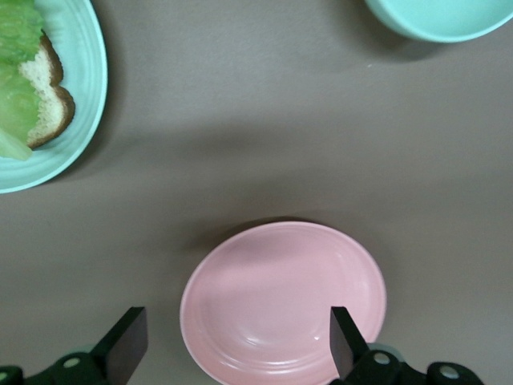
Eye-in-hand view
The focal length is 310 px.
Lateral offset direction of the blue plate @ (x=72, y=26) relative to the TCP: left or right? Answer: For the blue plate @ (x=72, y=26), it's left.
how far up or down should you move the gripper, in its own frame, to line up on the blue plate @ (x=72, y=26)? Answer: 0.179 meters up relative to the gripper axis.
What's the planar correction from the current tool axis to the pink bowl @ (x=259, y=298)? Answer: It's 0.010 meters to the right and 0.055 meters down.
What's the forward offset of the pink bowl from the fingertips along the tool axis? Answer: About 0.146 meters along the axis.
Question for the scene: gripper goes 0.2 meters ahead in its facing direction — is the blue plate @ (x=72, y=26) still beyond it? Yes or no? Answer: no
